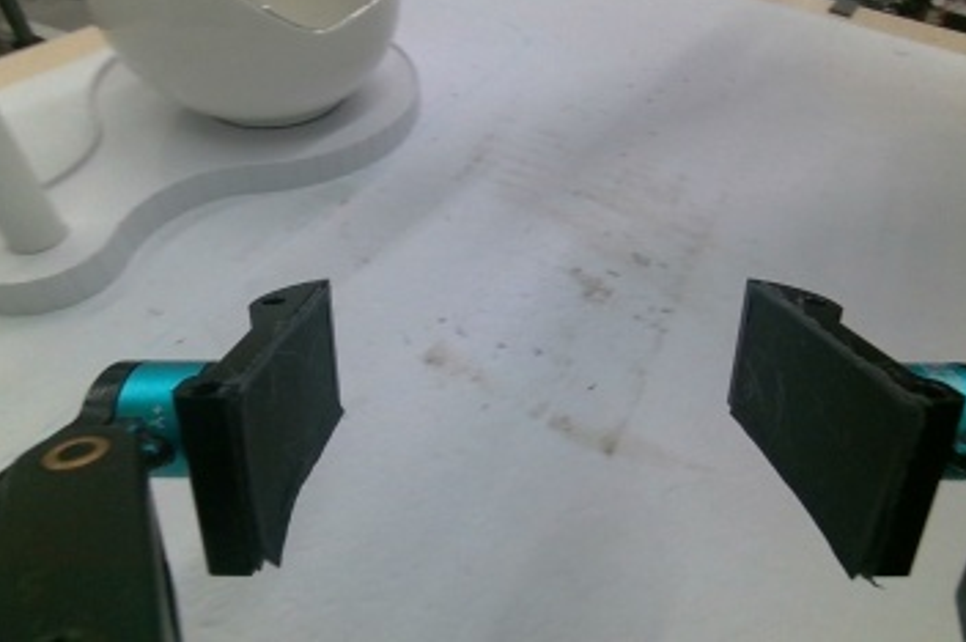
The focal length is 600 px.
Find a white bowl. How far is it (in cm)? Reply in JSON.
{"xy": [259, 53], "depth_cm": 24.0}
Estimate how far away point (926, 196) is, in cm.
32.1
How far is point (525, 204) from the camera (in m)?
0.285
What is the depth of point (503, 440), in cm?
19.9
